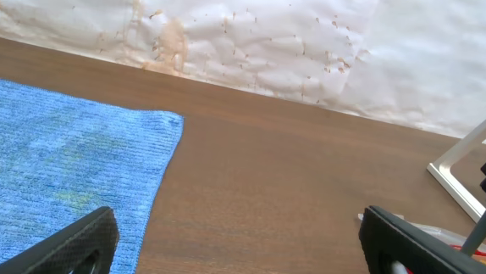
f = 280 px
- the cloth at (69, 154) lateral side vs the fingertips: left
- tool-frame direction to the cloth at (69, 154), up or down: down
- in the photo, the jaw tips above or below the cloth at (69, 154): below
